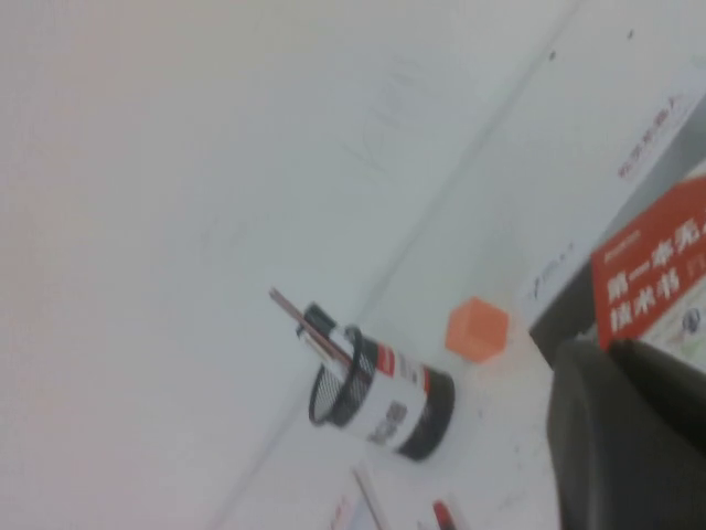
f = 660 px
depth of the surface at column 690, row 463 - 7.7 cm
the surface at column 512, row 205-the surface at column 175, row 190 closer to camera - the surface at column 512, row 205
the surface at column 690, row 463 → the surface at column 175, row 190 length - 78.2 cm
